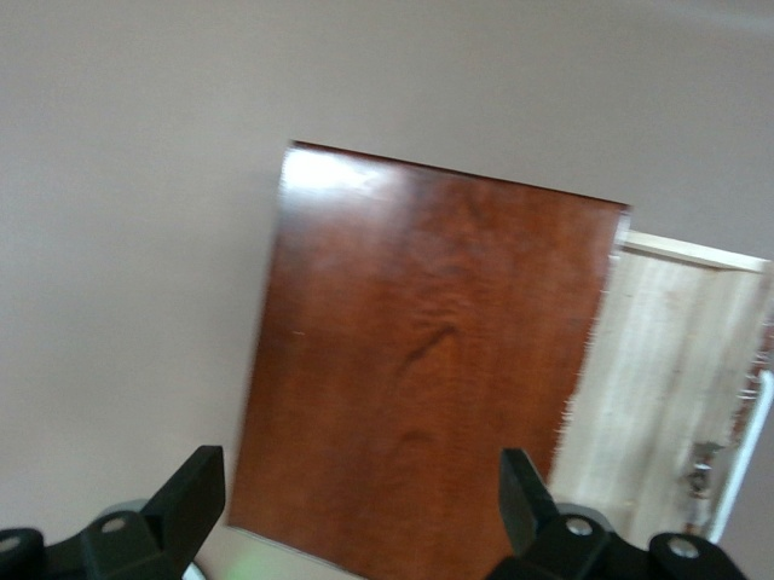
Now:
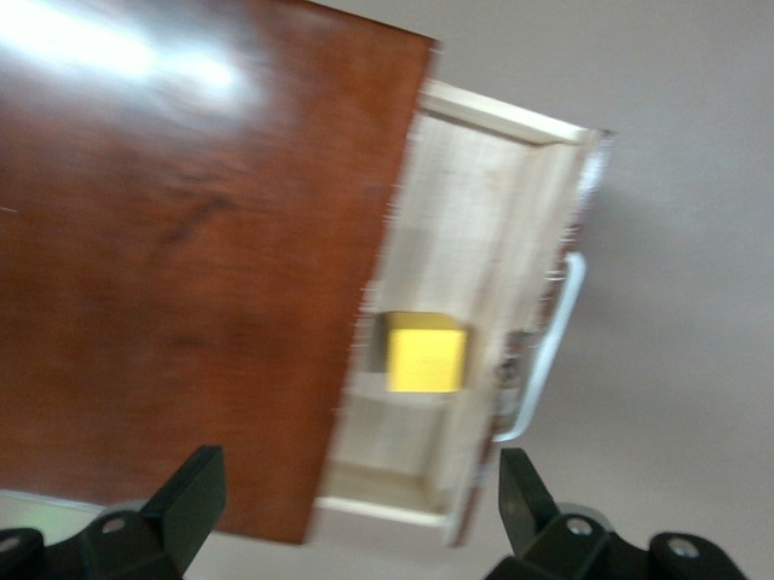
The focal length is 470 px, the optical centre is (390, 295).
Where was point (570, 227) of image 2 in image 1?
[762, 350]
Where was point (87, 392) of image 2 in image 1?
[339, 470]
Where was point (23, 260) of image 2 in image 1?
[306, 369]
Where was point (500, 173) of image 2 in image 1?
[679, 293]
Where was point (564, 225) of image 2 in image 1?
[754, 347]
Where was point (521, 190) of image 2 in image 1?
[702, 308]
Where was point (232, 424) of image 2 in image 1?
[448, 508]
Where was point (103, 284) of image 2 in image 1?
[359, 388]
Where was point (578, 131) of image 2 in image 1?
[761, 262]
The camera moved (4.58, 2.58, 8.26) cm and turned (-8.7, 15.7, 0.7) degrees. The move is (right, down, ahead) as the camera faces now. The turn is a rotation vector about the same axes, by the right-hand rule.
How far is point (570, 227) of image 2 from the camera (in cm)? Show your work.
Match in image 1: (762, 350)
Lens distortion: small
Without the rotation = (762, 350) rotated by (8.7, -15.7, -0.7) degrees = (585, 272)
Parallax in y = 272 - 227 = 45 px
Pixels from centre = 272 - 295 = -23 px
Depth = (focal length * move down - pixels from centre * move ahead) / parallax = (470 * 2.58 - (-23) * 8.26) / 45 = (1212.6 - (-189.98)) / 45 = 1402.58 / 45 = 31.2 cm
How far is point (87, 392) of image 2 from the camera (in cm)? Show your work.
Match in image 1: (339, 470)
Lens distortion: small
Without the rotation = (339, 470) rotated by (8.7, -15.7, -0.7) degrees = (208, 403)
Parallax in x = 208 - 87 = 121 px
Pixels from centre = 208 - 390 = -182 px
Depth = (focal length * move right - pixels from centre * move ahead) / parallax = (470 * 4.58 - (-182) * 8.26) / 121 = (2152.6 - (-1503.32)) / 121 = 3655.92 / 121 = 30.2 cm
